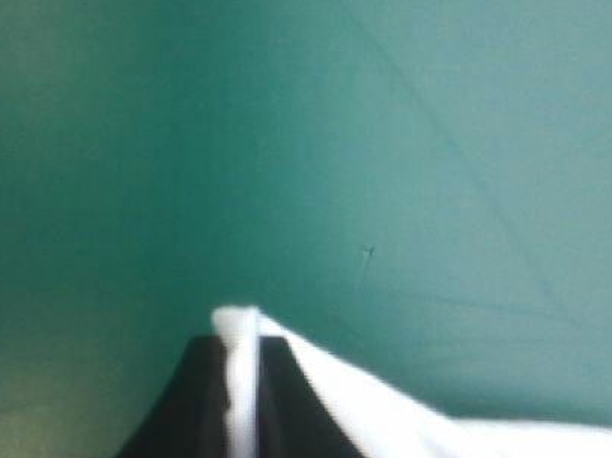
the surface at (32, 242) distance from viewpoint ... 0.21 m
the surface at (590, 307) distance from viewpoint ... 0.20 m
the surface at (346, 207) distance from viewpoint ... 0.20 m
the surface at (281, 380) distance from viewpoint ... 0.10 m
